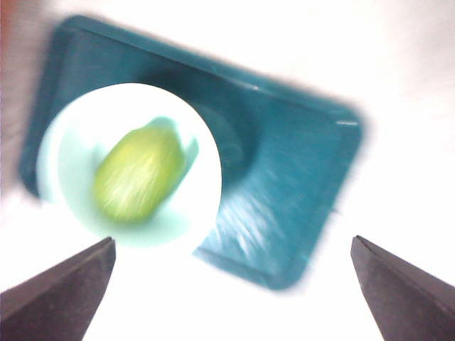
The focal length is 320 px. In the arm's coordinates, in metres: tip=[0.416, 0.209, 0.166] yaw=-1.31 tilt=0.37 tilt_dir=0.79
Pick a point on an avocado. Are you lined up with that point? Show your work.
Avocado: pixel (139, 172)
Where the gripper would land: (266, 197)
Offset right in the image ≈ -0.079 m
Offset up in the image ≈ 0.022 m
Image right, in the arm's axes = (cos(yaw), sin(yaw)) = (cos(-1.31), sin(-1.31)) = (0.258, -0.966)
Image up, in the arm's axes = (-sin(yaw), cos(yaw)) = (0.966, 0.258)
Move = offset right × image right + offset up × image up = -0.079 × (0.258, -0.966) + 0.022 × (0.966, 0.258) = (0.001, 0.082) m
Target = tip + move = (0.416, 0.209) + (0.001, 0.082) = (0.417, 0.291) m
Distance to move = √(0.001² + 0.082²) = 0.082 m
Lined up (within 0.02 m)? 0.082 ≥ 0.02, so no
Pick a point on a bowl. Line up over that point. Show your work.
Bowl: pixel (71, 148)
Where the gripper would land: (266, 197)
Offset right in the image ≈ -0.132 m
Offset up in the image ≈ 0.037 m
Image right, in the arm's axes = (cos(yaw), sin(yaw)) = (cos(-1.31), sin(-1.31)) = (0.258, -0.966)
Image up, in the arm's axes = (-sin(yaw), cos(yaw)) = (0.966, 0.258)
Move = offset right × image right + offset up × image up = -0.132 × (0.258, -0.966) + 0.037 × (0.966, 0.258) = (0.002, 0.137) m
Target = tip + move = (0.416, 0.209) + (0.002, 0.137) = (0.418, 0.346) m
Distance to move = √(0.002² + 0.137²) = 0.137 m
Lined up before moving (within 0.02 m)? 0.137 ≥ 0.02, so no
